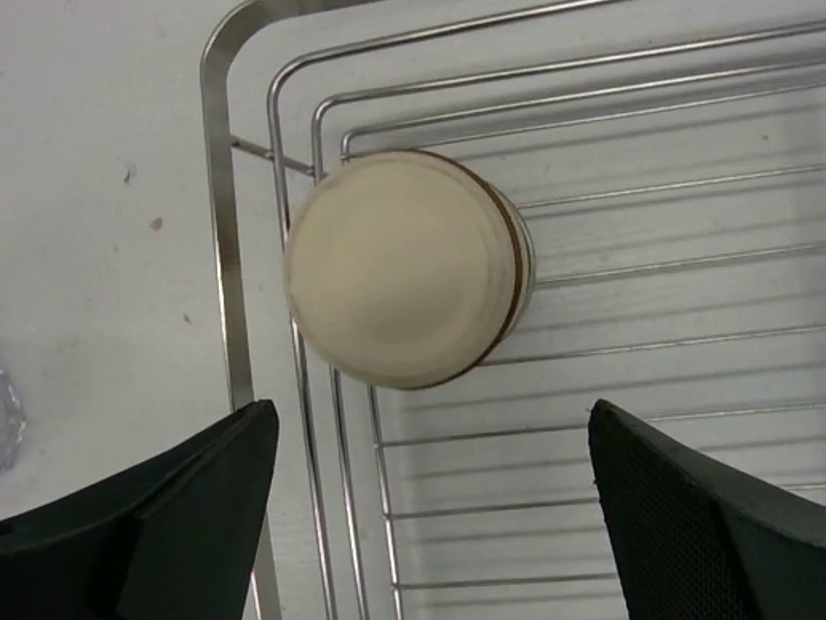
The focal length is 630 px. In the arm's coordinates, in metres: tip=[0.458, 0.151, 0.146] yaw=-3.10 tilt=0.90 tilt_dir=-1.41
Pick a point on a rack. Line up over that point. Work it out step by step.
Rack: pixel (718, 301)
Spot straight below the gripper: (442, 394)
Error right in the picture ≈ 0.103 m
Error up in the picture ≈ 0.031 m
Picture right, in the arm's axes = (cos(yaw), sin(yaw)) = (cos(-3.10), sin(-3.10)) = (-0.999, -0.042)
Picture up, in the arm's axes = (-sin(yaw), cos(yaw)) = (0.042, -0.999)
Move = error right · picture right + error up · picture up = 0.103 · (-0.999, -0.042) + 0.031 · (0.042, -0.999) = (-0.102, -0.035) m
New position = tip + move = (0.458, 0.151) + (-0.102, -0.035) = (0.356, 0.116) m
Distance to move = √((-0.102)² + (-0.035)²) = 0.108 m
Lined up before the move (within 0.02 m)? 0.108 ≥ 0.02, so no
